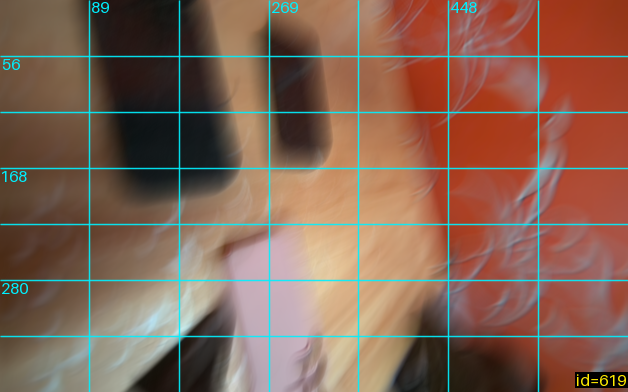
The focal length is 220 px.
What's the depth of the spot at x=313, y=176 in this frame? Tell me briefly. 10.0 inches.
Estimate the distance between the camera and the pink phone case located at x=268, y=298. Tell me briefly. I'd estimate 7.5 inches.
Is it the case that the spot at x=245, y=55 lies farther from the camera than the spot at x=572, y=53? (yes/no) No.
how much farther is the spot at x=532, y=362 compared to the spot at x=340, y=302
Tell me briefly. Depth difference is 10.4 inches.
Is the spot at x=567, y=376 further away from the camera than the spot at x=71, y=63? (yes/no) Yes.
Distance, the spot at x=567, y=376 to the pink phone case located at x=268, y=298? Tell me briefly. About 28.5 inches apart.
